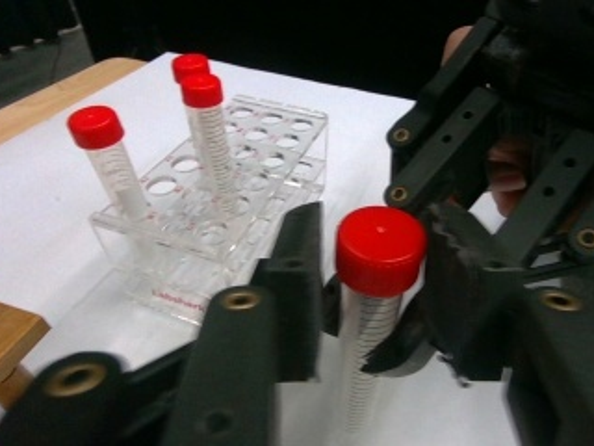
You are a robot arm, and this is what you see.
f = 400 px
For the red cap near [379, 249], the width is 1.8 centimetres.
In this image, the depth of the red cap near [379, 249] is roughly 8.4 centimetres.
